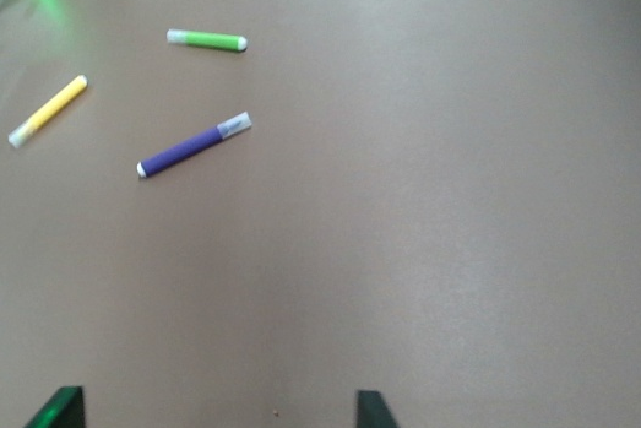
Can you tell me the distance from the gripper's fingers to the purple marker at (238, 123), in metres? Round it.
That's about 0.39 m.
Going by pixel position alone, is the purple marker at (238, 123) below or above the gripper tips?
The purple marker at (238, 123) appears above the gripper tips in the picture.
